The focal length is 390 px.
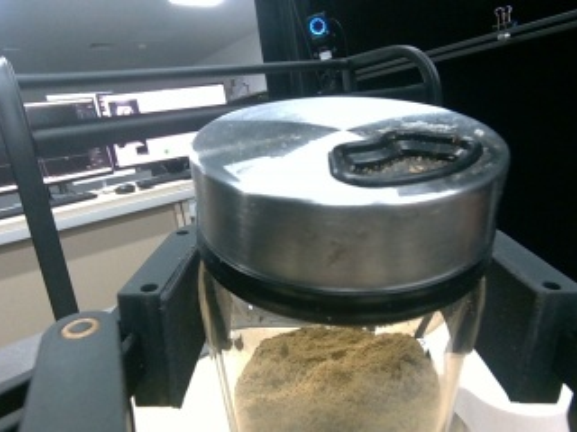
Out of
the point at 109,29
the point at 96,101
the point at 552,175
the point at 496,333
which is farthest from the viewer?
the point at 109,29

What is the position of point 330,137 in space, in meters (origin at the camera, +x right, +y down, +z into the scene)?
(0.008, -0.015, 0.075)

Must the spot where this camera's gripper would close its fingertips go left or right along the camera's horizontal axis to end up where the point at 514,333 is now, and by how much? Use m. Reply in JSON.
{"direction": "right", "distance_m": 0.032}

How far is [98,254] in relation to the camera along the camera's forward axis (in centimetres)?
130.7

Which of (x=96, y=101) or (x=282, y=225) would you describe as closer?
(x=282, y=225)

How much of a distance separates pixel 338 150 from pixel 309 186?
13 mm

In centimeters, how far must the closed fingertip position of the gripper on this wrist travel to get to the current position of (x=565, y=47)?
99.2

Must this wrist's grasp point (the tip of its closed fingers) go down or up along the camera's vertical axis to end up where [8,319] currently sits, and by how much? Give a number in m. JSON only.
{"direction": "down", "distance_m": 0.302}

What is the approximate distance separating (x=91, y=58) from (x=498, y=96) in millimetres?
5362

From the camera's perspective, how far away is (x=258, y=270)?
0.07 metres

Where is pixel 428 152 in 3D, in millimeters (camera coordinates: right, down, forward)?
(25, -12, 70)

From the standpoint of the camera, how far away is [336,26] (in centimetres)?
122.7

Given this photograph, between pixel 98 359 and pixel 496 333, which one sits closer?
pixel 98 359

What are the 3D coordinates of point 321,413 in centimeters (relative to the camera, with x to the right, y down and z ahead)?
(0.6, 3.7, 7.3)

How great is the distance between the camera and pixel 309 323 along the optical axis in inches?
2.57

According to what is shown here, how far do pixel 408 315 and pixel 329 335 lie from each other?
0.01m

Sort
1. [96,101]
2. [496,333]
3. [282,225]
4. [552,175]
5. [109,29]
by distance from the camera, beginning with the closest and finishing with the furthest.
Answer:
[282,225], [496,333], [552,175], [96,101], [109,29]

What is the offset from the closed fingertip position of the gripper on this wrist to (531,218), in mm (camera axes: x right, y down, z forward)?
(585, -1, 829)

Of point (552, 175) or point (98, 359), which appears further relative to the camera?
point (552, 175)

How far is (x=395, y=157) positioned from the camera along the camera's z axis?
6.9cm

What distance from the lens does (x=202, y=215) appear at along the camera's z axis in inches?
2.82

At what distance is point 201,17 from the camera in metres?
4.72

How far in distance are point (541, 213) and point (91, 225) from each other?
1305 millimetres

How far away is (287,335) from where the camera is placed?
0.227 feet

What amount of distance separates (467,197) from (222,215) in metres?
0.04

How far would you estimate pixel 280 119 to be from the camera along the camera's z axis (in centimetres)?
8.5

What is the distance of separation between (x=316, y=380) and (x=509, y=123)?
1.05 metres
